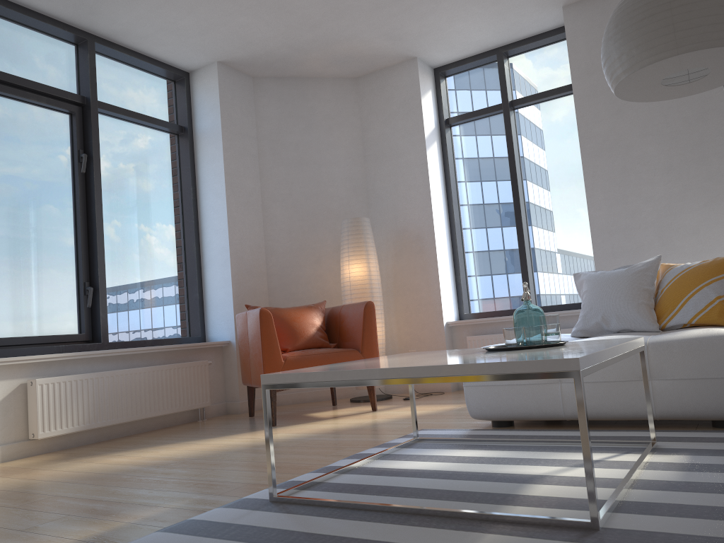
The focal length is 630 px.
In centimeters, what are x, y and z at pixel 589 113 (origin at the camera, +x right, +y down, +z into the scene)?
(176, -122, 484)

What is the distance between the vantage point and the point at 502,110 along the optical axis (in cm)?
566

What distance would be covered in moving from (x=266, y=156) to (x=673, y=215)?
3.41m

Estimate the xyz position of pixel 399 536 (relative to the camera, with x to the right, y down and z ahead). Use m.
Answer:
(0.10, 0.71, 1.67)

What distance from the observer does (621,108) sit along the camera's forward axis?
4.72m

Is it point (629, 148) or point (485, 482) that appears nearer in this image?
point (485, 482)

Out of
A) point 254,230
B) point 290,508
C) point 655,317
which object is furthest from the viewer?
point 254,230

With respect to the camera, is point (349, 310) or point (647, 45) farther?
point (349, 310)

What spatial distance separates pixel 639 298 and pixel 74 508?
9.71ft

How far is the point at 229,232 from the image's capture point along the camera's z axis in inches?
207

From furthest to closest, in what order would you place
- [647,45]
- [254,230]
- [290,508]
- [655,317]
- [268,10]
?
[254,230]
[268,10]
[655,317]
[647,45]
[290,508]

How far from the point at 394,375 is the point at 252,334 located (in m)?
2.57

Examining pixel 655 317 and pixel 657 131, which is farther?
pixel 657 131

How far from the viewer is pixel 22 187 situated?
4286 mm

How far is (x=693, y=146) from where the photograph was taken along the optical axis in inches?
175

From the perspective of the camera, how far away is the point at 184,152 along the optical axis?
550 cm

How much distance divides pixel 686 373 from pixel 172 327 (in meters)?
3.88

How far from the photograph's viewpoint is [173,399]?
460 cm

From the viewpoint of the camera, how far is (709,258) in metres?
4.37

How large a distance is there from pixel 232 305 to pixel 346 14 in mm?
2473

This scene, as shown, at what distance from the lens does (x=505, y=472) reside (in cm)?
227

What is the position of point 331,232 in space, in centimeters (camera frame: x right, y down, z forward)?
(-28, -35, 578)

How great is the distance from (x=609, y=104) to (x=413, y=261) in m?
2.02
